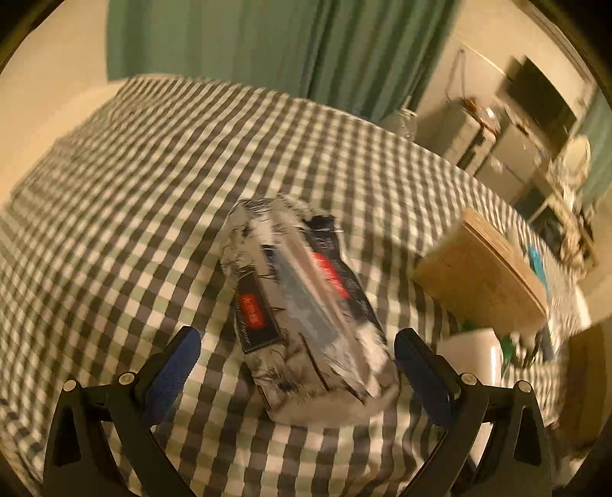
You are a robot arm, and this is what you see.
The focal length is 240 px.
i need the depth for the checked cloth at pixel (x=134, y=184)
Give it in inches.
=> 6.5 in
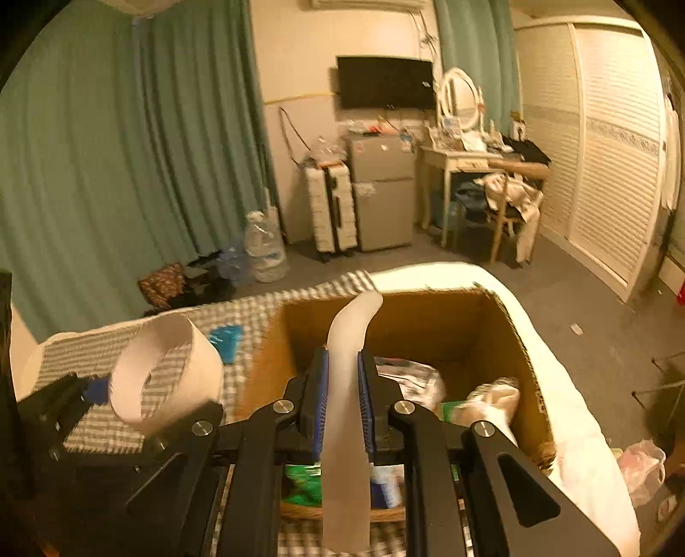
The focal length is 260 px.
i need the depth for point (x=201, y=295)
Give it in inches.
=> 59.3 in
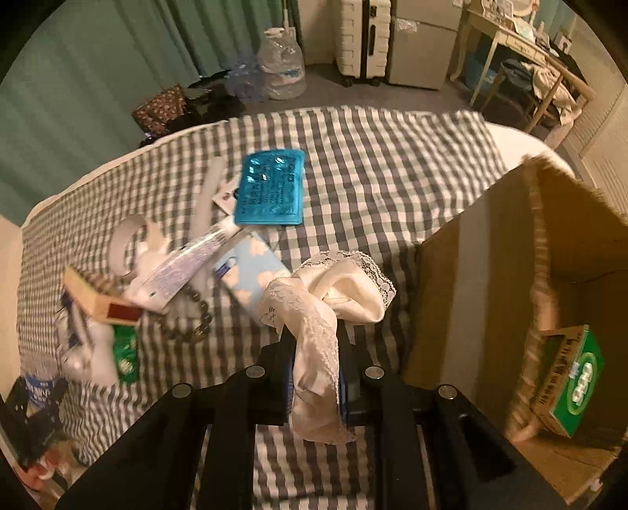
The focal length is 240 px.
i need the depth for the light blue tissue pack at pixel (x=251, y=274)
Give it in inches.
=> 8.2 in
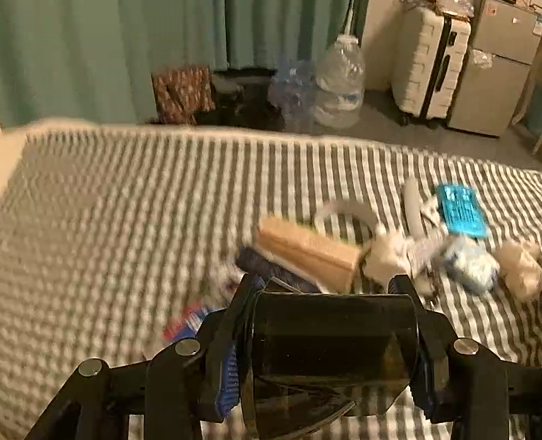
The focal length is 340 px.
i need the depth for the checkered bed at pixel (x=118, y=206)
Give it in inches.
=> 17.5 in
